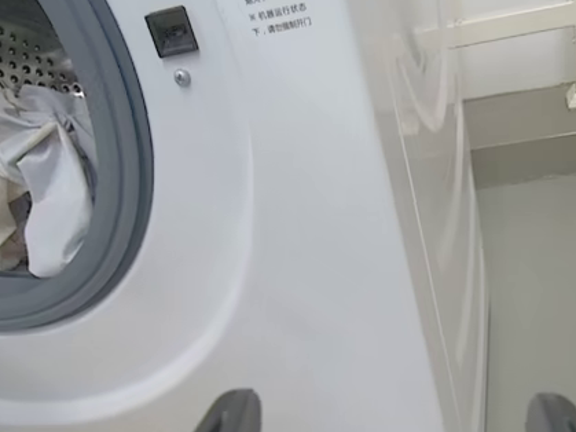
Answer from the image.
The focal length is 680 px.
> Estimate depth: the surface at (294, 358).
Around 40.6 centimeters
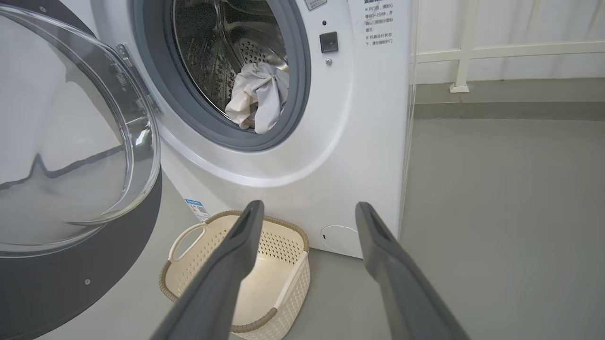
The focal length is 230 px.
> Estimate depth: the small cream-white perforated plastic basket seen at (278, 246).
Around 51.8 centimeters
